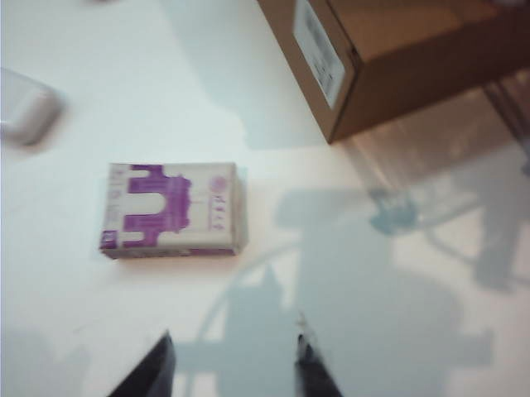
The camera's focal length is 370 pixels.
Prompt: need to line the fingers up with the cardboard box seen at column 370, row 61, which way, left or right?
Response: Right, no doubt.

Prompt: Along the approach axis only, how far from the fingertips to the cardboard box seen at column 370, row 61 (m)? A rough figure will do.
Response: Around 0.13m to go.

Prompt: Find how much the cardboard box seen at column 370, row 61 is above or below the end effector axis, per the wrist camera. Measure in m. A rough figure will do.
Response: Target offset 0.05m up.

